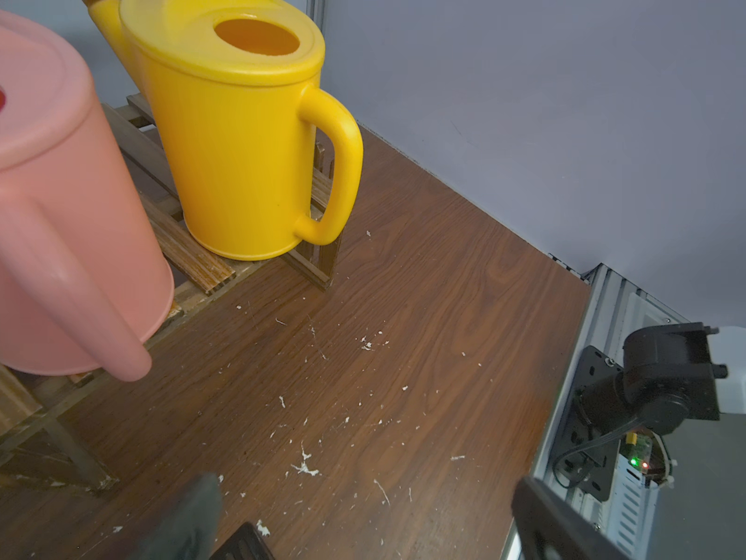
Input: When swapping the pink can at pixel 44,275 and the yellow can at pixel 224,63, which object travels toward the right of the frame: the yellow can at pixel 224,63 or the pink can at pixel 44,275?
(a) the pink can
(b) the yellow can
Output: (a)
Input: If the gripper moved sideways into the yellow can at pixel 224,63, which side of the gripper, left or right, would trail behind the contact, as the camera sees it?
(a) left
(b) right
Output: (b)
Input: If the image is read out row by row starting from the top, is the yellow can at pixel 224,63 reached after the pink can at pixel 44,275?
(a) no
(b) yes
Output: (a)
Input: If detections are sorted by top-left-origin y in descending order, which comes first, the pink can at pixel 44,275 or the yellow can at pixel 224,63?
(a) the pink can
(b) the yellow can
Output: (a)
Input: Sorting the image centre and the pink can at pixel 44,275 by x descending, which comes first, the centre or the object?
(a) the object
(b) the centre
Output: (b)
